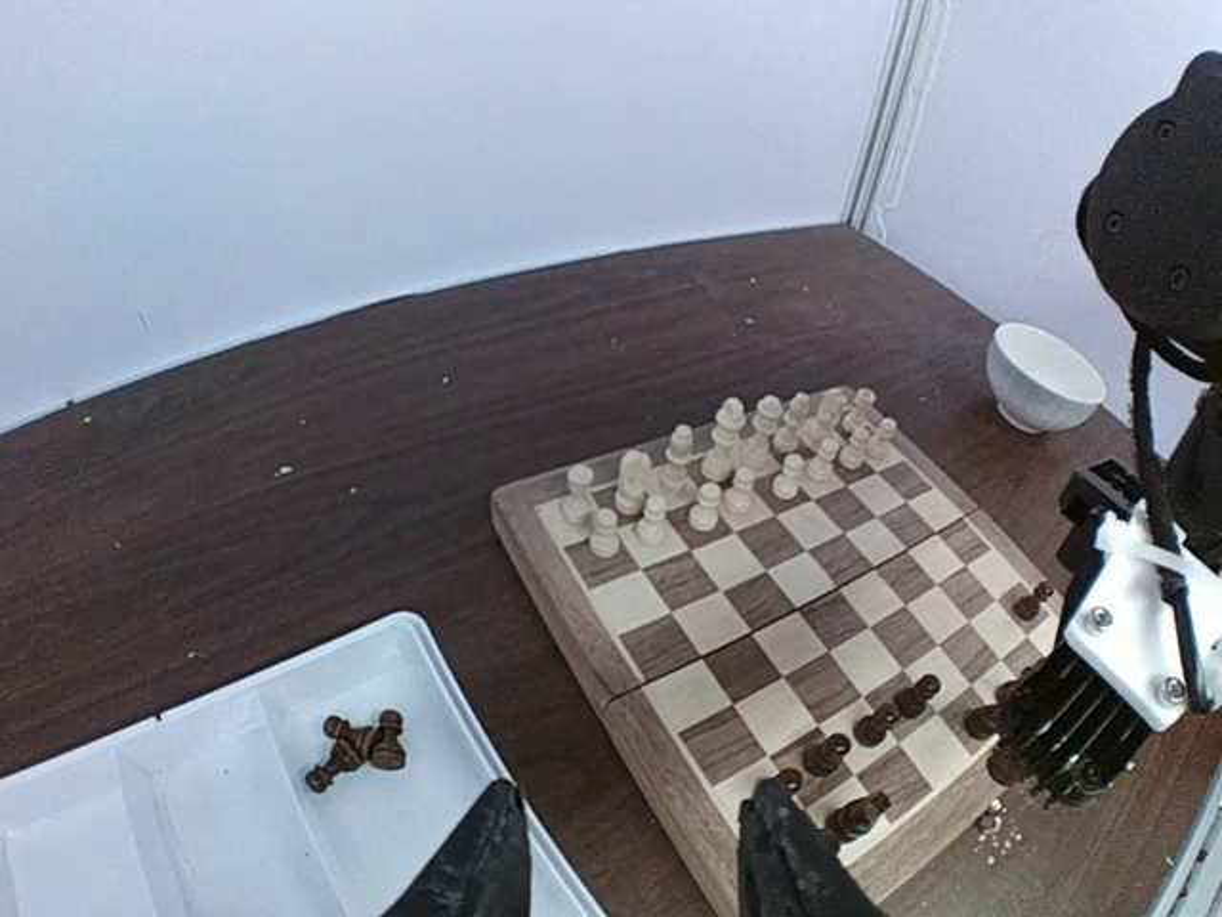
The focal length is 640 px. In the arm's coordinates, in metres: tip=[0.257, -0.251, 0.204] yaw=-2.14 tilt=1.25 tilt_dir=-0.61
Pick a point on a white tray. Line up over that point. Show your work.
White tray: pixel (210, 784)
Where the gripper would land: below the picture
Offset right in the picture ~ -0.177 m
Offset up in the picture ~ 0.041 m
Picture right, in the arm's axes = (cos(yaw), sin(yaw)) = (cos(-2.14), sin(-2.14)) = (-0.539, -0.842)
Picture up, in the arm's axes = (-sin(yaw), cos(yaw)) = (0.842, -0.539)
Move = offset right * picture right + offset up * picture up = -0.177 * (-0.539, -0.842) + 0.041 * (0.842, -0.539) = (0.130, 0.127) m
New position = tip + move = (0.257, -0.251) + (0.130, 0.127) = (0.387, -0.124) m
Length of the move = sqrt(0.130**2 + 0.127**2) = 0.182 m
Lined up before moving (within 0.02 m)? 0.182 >= 0.02, so no
